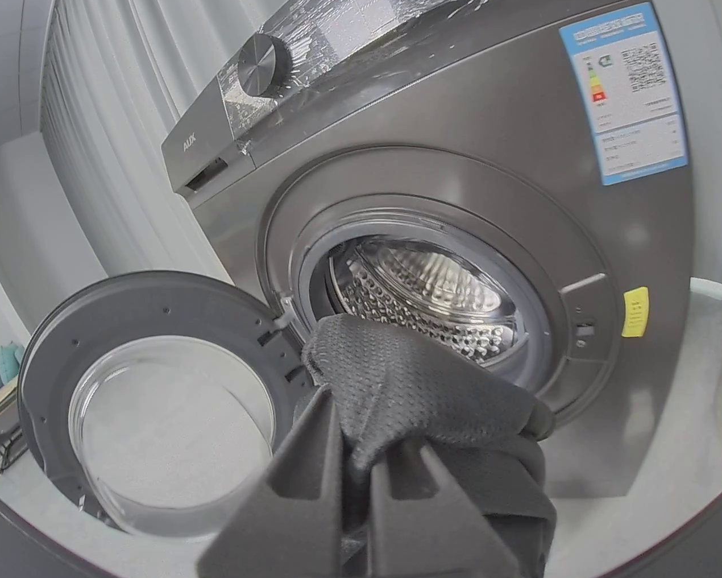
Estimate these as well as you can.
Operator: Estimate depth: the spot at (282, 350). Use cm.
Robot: 44.8 centimetres
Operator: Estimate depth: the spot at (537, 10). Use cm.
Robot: 11.4 centimetres
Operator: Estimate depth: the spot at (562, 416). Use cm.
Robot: 32.0 centimetres
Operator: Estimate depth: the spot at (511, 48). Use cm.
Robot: 13.7 centimetres
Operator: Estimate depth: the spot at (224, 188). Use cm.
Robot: 35.2 centimetres
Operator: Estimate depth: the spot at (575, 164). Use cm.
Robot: 16.7 centimetres
